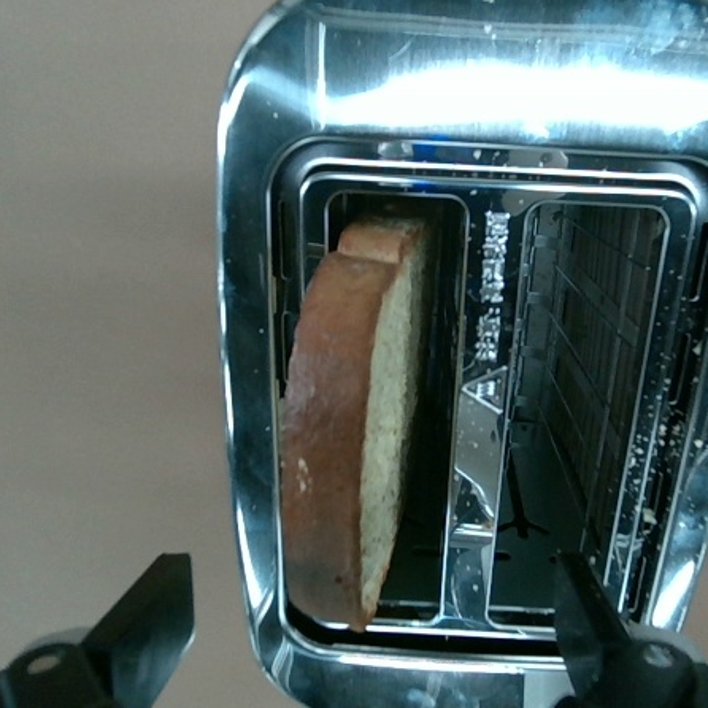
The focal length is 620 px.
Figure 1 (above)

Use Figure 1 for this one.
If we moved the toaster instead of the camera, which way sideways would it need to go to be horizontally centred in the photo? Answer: left
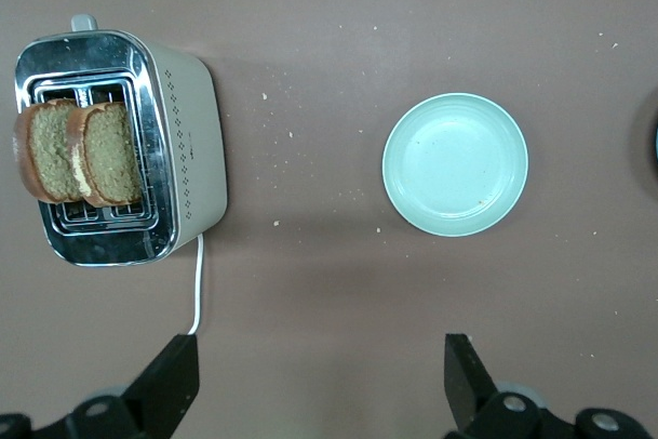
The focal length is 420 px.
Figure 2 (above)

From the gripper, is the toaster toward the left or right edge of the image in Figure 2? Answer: left
